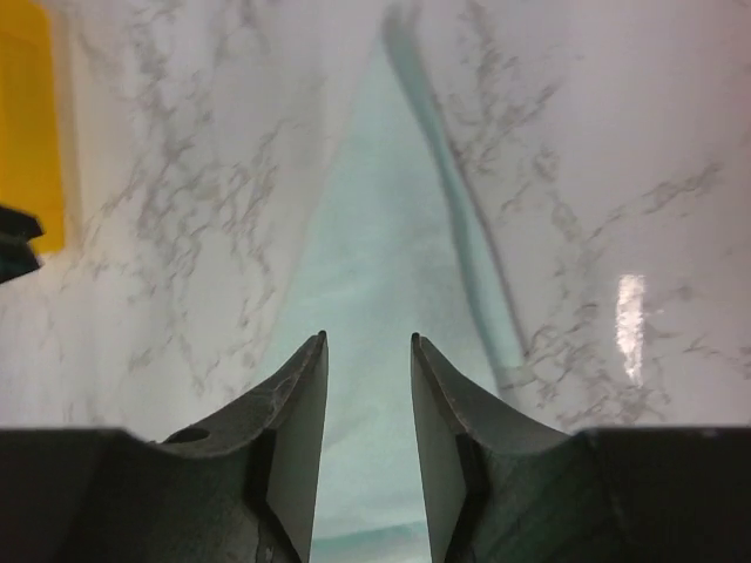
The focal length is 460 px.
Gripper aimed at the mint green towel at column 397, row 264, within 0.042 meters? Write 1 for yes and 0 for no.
0

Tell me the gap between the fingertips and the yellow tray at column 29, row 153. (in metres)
approx. 0.408 meters

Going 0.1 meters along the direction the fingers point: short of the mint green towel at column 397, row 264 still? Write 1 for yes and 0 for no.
1

